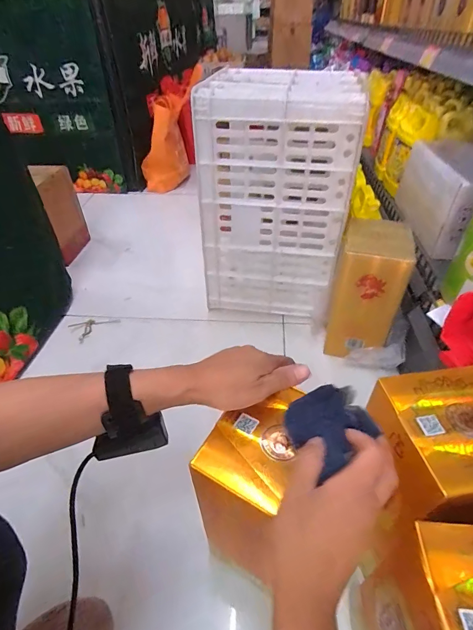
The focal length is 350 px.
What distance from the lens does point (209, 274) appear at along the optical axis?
881 millimetres

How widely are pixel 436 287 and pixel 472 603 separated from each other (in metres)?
0.58

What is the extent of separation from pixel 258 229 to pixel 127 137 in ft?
3.65

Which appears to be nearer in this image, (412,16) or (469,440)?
(469,440)

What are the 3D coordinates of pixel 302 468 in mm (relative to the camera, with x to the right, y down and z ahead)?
(55, 128, 295)

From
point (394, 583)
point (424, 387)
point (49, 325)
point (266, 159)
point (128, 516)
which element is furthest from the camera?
point (49, 325)

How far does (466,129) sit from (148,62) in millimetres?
1478

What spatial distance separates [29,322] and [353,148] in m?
0.78

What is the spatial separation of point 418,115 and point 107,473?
1162 millimetres

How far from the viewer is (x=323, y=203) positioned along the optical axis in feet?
2.36

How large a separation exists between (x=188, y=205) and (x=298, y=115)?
99.3cm

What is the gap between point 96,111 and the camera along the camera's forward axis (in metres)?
1.47

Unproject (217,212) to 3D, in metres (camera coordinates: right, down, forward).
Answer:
(-0.042, -0.223, 0.768)

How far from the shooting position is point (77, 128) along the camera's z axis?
1511 mm

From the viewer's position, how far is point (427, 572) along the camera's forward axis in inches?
10.49

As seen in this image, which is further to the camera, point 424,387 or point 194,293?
point 194,293

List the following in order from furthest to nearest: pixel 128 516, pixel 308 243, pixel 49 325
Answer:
pixel 49 325
pixel 308 243
pixel 128 516

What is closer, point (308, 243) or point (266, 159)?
point (266, 159)

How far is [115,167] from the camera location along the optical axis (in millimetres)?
1609

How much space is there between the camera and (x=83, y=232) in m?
1.16

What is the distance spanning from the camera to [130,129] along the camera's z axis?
1.54 m

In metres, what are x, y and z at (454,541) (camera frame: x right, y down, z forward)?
(0.174, 0.180, 0.280)

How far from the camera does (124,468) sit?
62.9 centimetres
